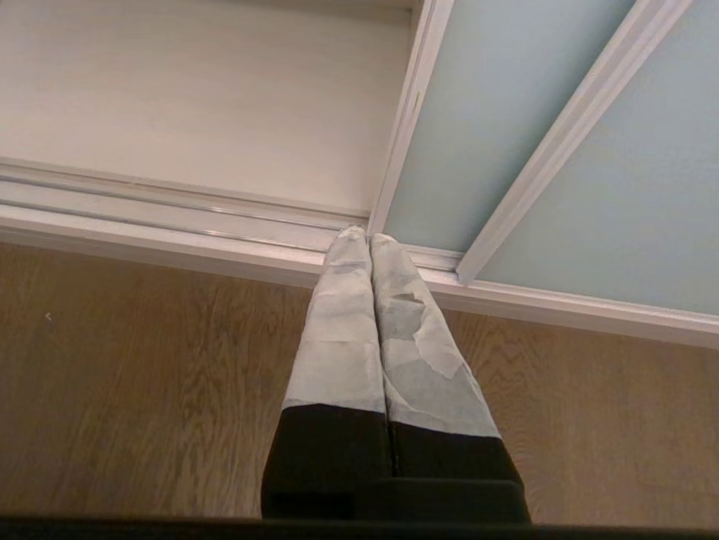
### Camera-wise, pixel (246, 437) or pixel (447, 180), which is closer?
Pixel (447, 180) is nearer.

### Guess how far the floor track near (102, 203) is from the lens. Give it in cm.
The camera is 71.9 cm from the floor track near (102, 203).

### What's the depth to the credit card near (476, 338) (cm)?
I don't see a credit card.

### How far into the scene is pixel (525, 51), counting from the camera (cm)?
I'd estimate 41.2 cm.

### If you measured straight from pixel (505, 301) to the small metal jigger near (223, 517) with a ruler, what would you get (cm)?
This photo doesn't show any small metal jigger.

